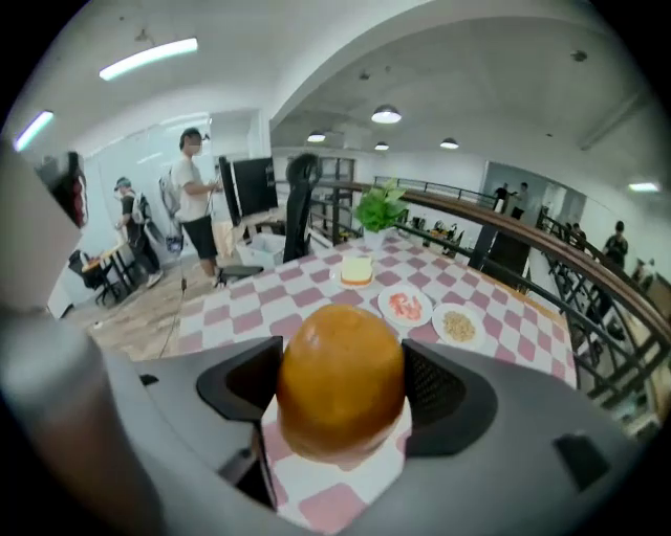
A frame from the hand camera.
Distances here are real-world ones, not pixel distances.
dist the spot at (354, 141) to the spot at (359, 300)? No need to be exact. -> 632 cm
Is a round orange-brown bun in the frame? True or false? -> true
